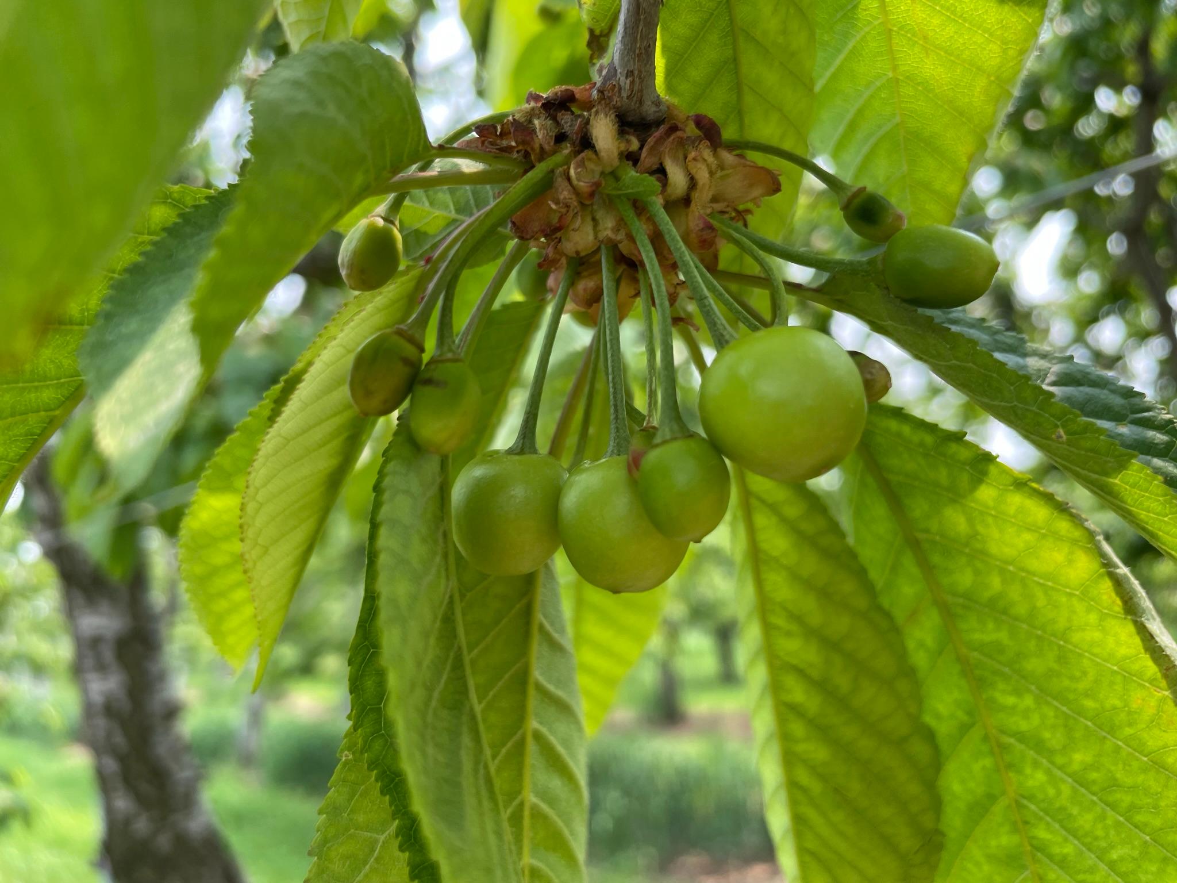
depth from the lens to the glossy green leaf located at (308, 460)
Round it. 14 cm
